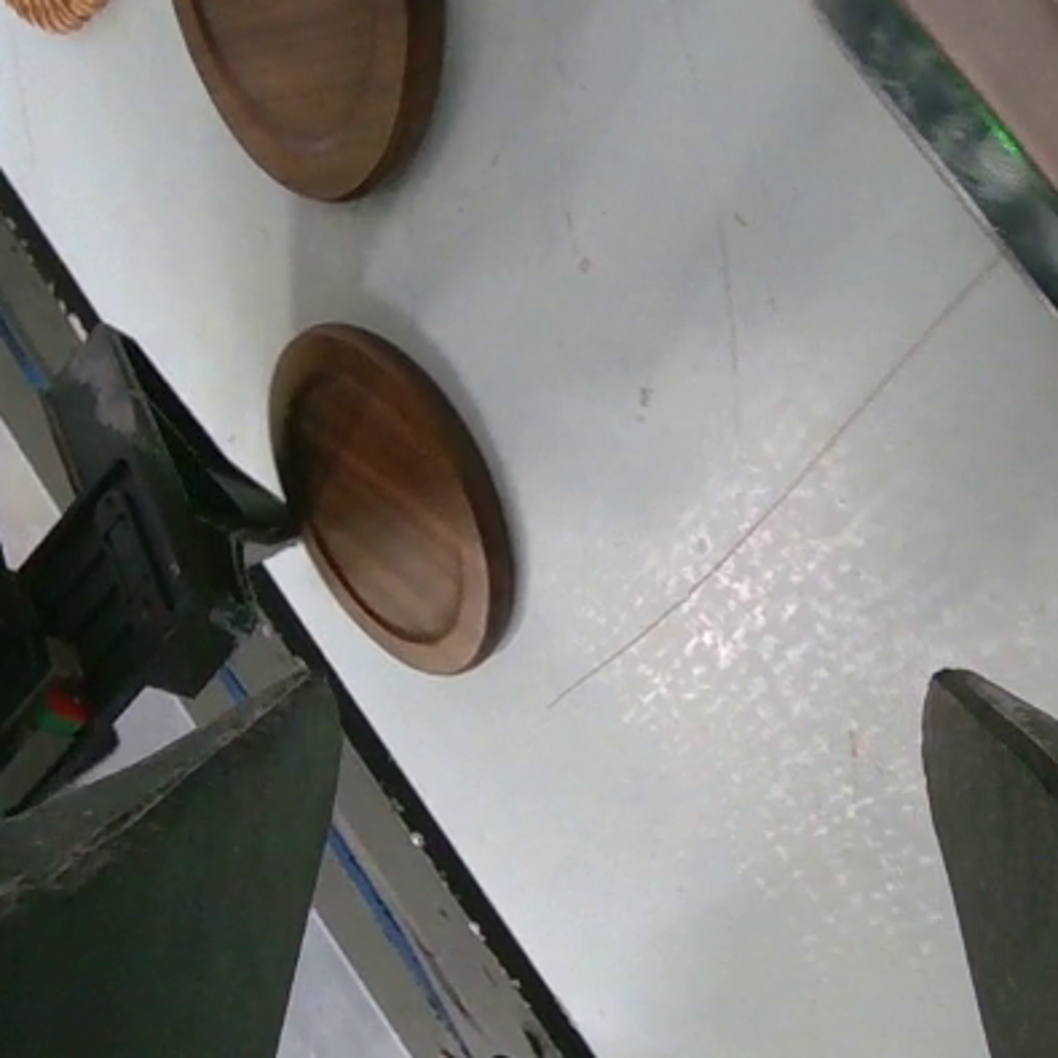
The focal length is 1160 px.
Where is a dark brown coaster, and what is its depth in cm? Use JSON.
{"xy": [392, 494], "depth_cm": 26.9}
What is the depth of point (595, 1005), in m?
0.32
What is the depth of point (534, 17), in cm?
18.6
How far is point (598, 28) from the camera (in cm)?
17.8
